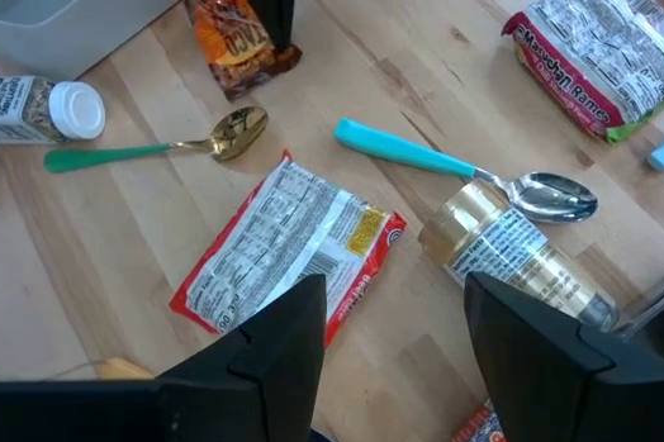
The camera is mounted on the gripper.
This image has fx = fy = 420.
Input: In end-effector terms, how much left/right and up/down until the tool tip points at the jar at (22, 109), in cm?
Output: The move is 27.5 cm to the left and 2.8 cm up.
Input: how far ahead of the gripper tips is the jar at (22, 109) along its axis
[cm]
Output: Roughly 23.0 cm ahead of the tips.
